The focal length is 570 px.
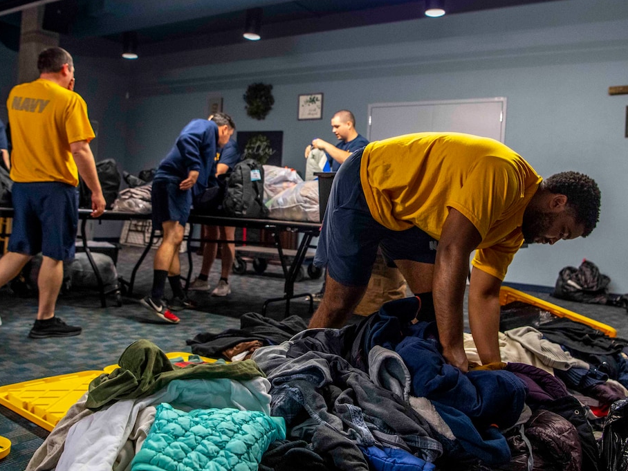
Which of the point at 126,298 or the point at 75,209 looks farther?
the point at 126,298

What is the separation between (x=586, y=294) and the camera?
19.4 feet

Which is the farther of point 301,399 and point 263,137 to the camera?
point 263,137

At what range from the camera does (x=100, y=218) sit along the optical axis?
4.01 m

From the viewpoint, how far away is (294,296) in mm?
4164

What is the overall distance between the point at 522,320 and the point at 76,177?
8.75ft

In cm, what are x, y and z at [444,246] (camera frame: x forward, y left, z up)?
(177, -41, -3)

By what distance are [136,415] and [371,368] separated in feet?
2.18

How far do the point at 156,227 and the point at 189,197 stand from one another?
36 centimetres

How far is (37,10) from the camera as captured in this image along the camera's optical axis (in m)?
8.03

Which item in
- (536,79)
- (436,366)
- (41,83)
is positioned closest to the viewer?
(436,366)

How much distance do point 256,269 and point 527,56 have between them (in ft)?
13.2

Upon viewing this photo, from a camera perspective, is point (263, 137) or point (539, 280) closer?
point (539, 280)

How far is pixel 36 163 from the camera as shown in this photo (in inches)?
124

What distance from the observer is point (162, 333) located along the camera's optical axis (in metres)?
3.52

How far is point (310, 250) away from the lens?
782cm

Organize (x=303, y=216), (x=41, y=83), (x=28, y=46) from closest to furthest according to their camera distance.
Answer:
(x=41, y=83), (x=303, y=216), (x=28, y=46)

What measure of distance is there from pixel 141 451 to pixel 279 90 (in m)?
7.82

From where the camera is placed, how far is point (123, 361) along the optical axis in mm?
1469

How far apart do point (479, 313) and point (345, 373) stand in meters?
0.70

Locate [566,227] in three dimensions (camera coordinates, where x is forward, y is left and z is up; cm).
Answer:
(189, -84, 3)

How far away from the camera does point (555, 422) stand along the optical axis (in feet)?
5.09

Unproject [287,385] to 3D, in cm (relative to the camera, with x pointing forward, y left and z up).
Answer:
(162, 8, -43)
